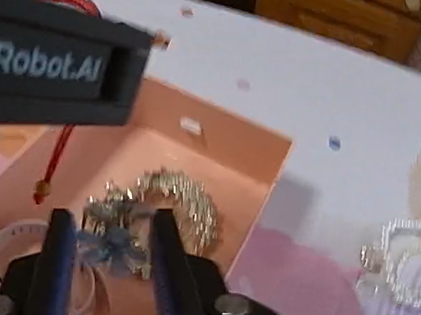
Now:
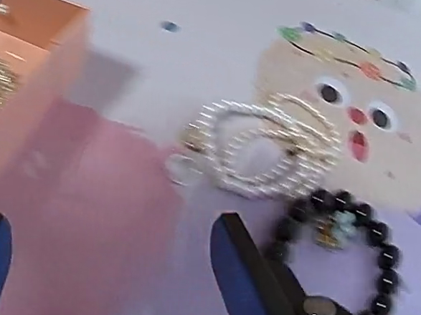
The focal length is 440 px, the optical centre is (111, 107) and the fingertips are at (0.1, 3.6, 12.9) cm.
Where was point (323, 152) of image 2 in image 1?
out of view
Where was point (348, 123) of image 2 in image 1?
out of view
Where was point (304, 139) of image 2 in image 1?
out of view
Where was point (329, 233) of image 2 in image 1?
out of view
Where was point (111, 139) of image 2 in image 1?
[305, 264]
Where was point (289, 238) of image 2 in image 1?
out of view
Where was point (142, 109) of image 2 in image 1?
[325, 232]
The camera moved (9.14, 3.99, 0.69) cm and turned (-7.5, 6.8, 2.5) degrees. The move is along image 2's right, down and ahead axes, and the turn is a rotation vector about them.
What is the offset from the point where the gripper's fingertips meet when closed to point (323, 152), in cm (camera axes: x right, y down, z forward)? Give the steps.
Match in image 1: out of view, so can't triangulate
Depth by eye ≈ 25.4 cm
Right of the camera ≈ 13.4 cm
Down from the camera ≈ 2.8 cm
From the fingertips = (right, down, depth) − fingertips = (13.4, 2.8, 25.4) − (0.1, 3.6, 12.9) = (13.3, -0.8, 12.5) cm
Between the fingers? no
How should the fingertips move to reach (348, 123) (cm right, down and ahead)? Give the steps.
Match in image 1: out of view, so can't triangulate
Depth by eye ≈ 27.5 cm
Right of the camera ≈ 16.6 cm
Down from the camera ≈ 1.1 cm
From the fingertips = (right, down, depth) − fingertips = (16.6, 1.1, 27.5) − (0.1, 3.6, 12.9) = (16.5, -2.5, 14.6) cm
Between the fingers? no
